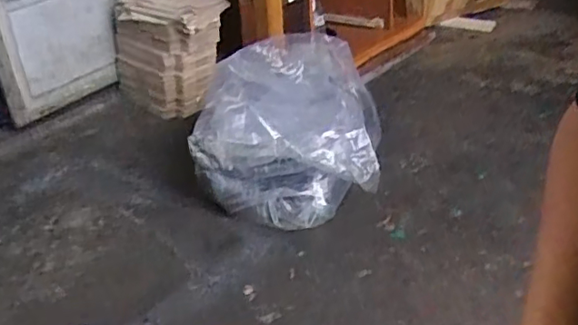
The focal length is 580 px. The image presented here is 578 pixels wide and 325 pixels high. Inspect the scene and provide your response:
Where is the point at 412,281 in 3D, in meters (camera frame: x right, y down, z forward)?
(0.260, 0.252, 1.212)

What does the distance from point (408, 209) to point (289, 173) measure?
315 mm

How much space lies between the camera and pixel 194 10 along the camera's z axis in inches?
70.36

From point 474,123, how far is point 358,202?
643 millimetres

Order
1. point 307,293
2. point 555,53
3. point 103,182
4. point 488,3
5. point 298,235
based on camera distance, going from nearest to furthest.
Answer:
point 307,293
point 298,235
point 103,182
point 555,53
point 488,3

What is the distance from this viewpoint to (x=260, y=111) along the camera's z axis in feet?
4.293

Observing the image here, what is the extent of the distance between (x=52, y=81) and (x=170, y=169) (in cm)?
46.6

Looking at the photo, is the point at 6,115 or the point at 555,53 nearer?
the point at 6,115

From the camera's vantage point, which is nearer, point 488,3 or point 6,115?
point 6,115

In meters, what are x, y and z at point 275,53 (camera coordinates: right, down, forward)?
(-0.034, -0.285, 1.497)

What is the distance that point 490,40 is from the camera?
2.472 metres

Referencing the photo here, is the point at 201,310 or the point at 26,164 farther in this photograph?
the point at 26,164

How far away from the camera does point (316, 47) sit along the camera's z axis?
5.222 ft

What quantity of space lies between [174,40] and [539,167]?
1.135 metres

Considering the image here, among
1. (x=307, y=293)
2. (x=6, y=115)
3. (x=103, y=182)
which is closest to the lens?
(x=307, y=293)

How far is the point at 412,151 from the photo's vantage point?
1638 mm

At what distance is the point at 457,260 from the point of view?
1261 millimetres

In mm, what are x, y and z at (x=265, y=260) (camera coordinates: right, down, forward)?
(-51, 217, 1275)

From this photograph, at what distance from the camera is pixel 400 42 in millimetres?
2349

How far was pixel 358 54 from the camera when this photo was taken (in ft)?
7.049

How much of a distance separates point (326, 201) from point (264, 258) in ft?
0.653

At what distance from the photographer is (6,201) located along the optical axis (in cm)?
155.8

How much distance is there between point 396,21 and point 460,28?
1.211 feet
